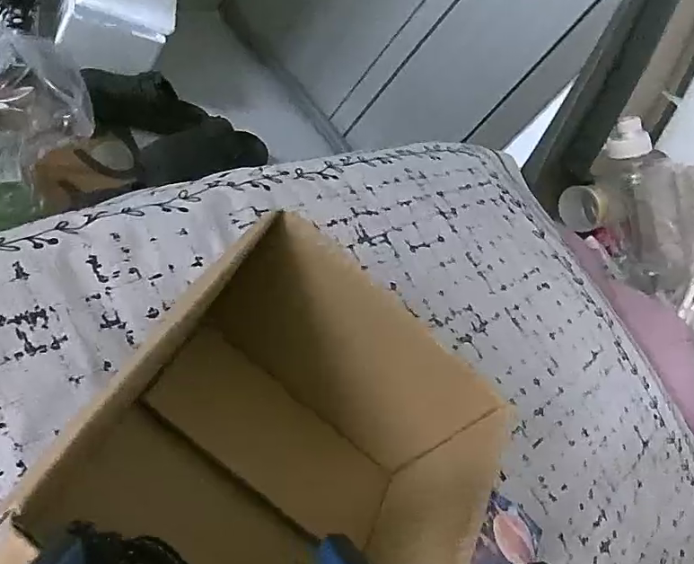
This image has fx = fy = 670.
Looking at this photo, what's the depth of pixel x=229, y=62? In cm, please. 146.4
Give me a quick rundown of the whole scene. An open, empty-looking cardboard box sits on a pale fabric surface with a dark printed pattern. Clear plastic containers are off to the right on something pink, and dark items and clear plastic wrapping are at the upper left. Grey panels with dark lines are in the background.
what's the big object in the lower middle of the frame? It's an open cardboard box.
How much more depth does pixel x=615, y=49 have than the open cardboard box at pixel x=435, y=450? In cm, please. 39.4
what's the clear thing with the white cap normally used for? Holding liquids
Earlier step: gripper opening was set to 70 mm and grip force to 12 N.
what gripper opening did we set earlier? The gripper opening was set to 70 mm.
